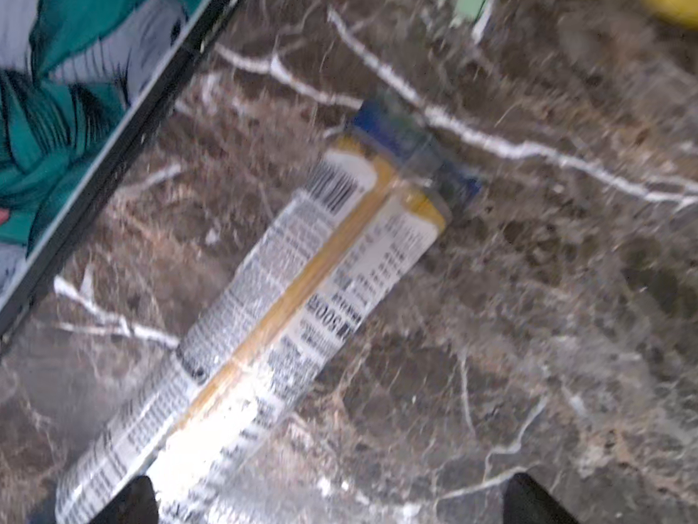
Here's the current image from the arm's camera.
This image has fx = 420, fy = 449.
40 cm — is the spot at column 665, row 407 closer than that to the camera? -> yes
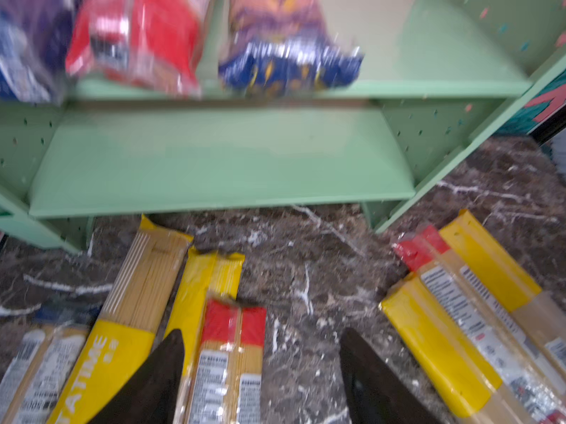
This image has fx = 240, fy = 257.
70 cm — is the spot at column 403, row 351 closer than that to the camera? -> yes
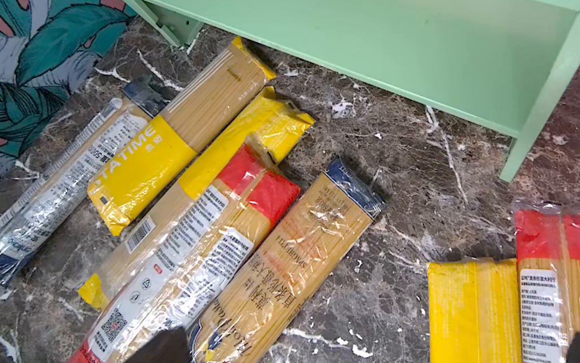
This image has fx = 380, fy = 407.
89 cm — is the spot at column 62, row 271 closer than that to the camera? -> yes
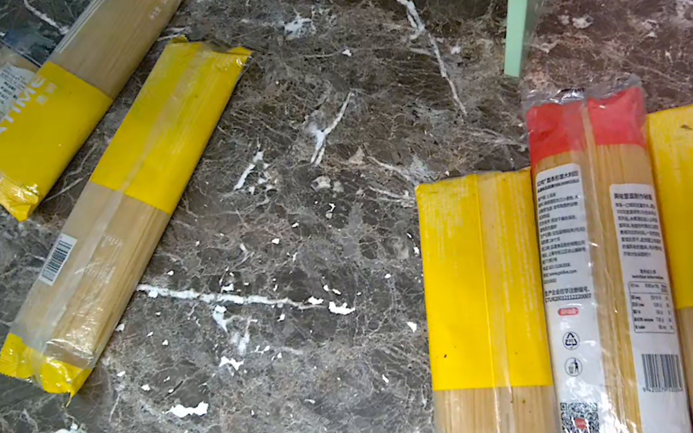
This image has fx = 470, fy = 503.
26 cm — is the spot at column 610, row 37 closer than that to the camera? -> no
